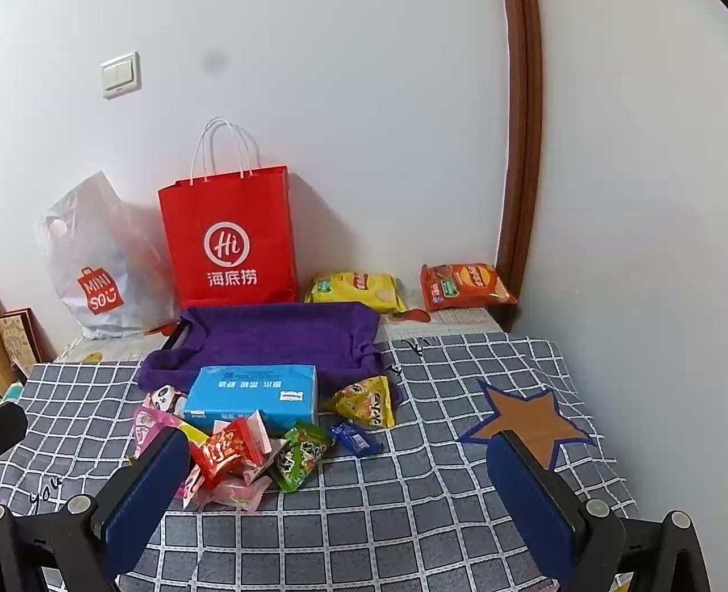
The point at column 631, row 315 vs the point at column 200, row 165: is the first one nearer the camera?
yep
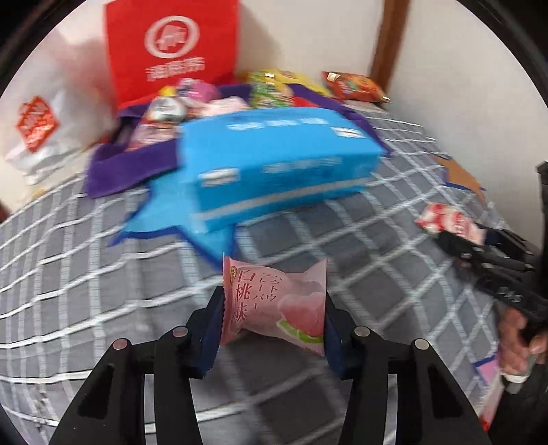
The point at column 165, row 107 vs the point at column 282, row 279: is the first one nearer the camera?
nope
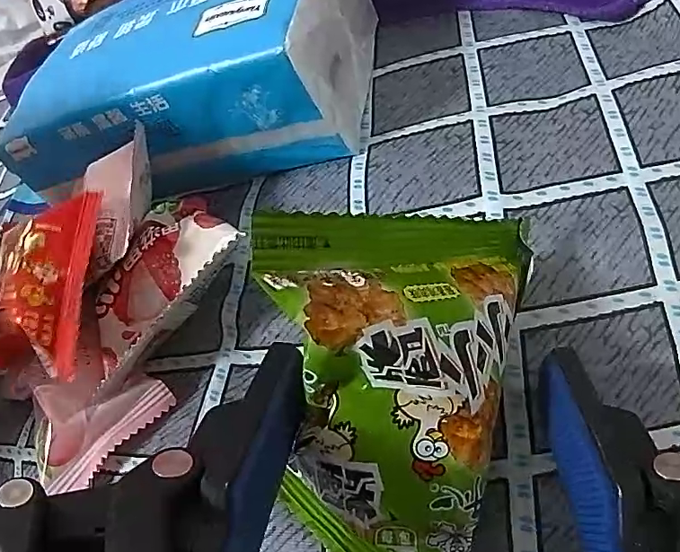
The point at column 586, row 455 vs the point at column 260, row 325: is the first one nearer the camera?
yep
